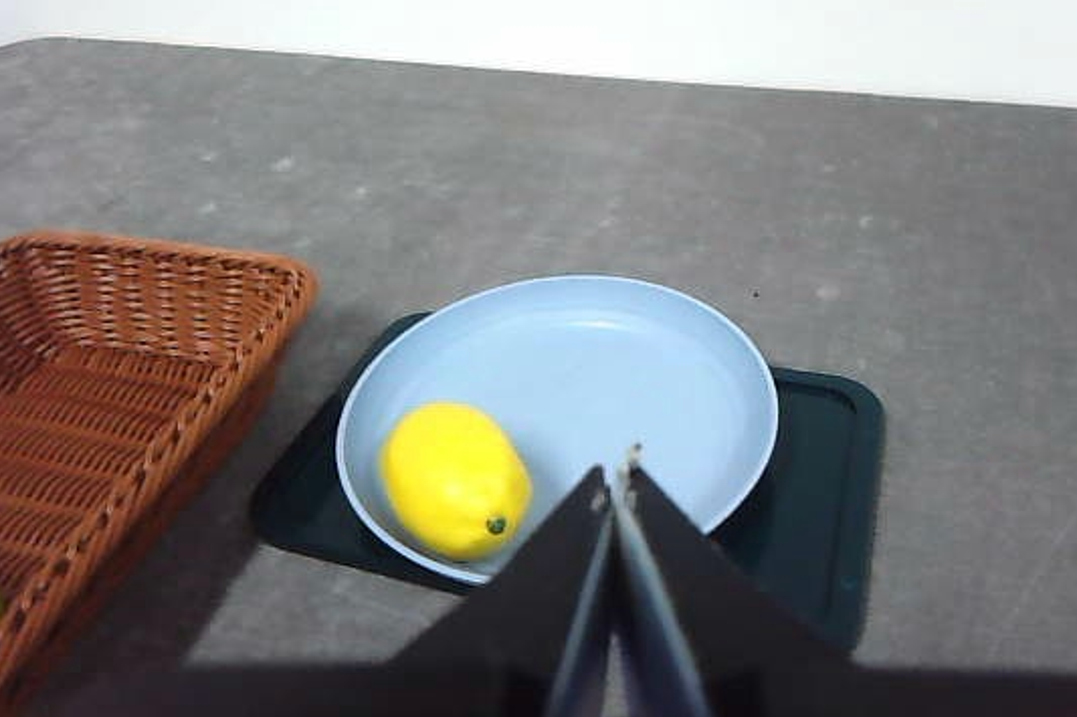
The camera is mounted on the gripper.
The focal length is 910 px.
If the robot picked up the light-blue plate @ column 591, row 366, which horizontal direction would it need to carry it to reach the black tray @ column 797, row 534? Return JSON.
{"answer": "right"}
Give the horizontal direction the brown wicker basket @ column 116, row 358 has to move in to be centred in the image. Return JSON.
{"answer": "right"}
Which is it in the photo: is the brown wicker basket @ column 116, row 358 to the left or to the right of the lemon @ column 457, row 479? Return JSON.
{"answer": "left"}
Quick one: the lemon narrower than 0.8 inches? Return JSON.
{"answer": false}
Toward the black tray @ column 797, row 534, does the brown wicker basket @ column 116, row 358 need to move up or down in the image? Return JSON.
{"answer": "down"}
